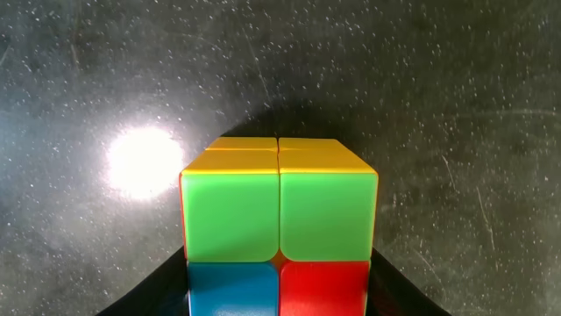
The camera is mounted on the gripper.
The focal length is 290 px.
Figure out whether the puzzle cube at (284, 215) or the spot at pixel (397, 76) is nearer the camera. The puzzle cube at (284, 215)
As seen in the photo, which lies farther from the camera: the spot at pixel (272, 281) or the spot at pixel (182, 39)? The spot at pixel (182, 39)
I want to know how far the spot at pixel (74, 120) is from the camera. Round it. Spell it out. Eleven centimetres
What distance is there between the spot at pixel (74, 120) and the spot at pixel (182, 39)? Round it. Spell it out. Six centimetres
Determine the distance from the spot at pixel (397, 76) to the puzzle cube at (284, 215). Round it. Spell it out. Eight centimetres
Along the viewing direction, how far away is the spot at pixel (171, 113)? Round it. Spell it out. Twelve centimetres
